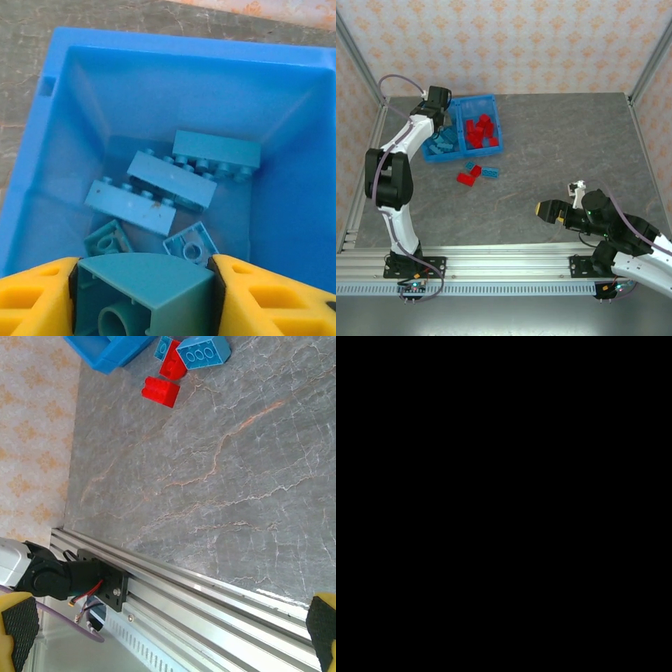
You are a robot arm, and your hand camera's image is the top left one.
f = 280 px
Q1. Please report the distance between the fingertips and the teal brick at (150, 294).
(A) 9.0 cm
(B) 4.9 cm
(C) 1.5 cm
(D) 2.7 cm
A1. D

